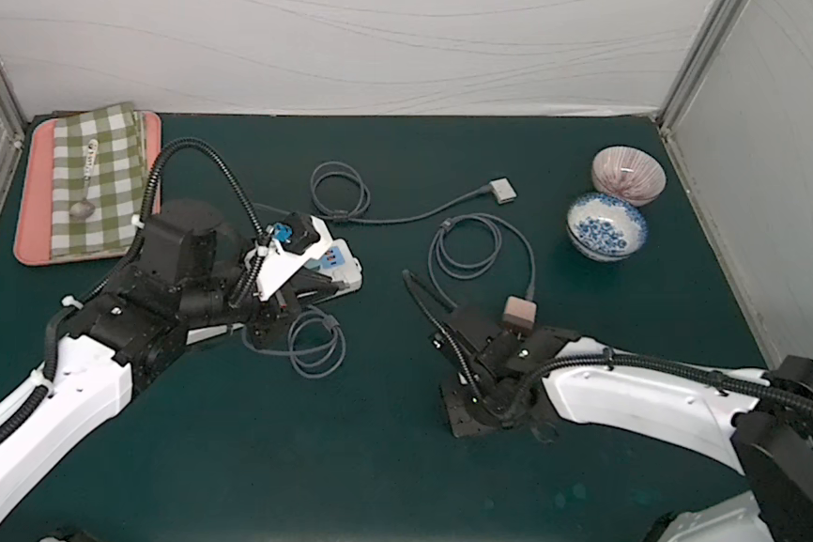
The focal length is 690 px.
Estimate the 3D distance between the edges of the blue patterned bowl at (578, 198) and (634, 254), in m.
0.115
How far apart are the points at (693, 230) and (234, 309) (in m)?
0.807
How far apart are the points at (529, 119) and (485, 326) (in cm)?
67.7
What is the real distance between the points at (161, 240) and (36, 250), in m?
0.546
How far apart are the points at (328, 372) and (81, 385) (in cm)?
43.0
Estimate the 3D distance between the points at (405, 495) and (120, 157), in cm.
69.1
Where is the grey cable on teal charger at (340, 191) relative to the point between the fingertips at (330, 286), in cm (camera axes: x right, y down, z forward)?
2.2, -10.1, 36.1
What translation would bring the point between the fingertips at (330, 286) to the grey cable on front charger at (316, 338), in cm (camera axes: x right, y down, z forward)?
-1.6, 10.2, 19.9
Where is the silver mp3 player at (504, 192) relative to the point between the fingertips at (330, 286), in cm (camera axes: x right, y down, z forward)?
28.9, -9.9, 36.2
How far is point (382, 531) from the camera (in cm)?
80.7
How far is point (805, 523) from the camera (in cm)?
44.7
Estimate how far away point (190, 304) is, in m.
0.641
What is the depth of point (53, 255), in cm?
102.7
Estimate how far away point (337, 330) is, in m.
0.926
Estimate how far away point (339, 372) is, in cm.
90.3
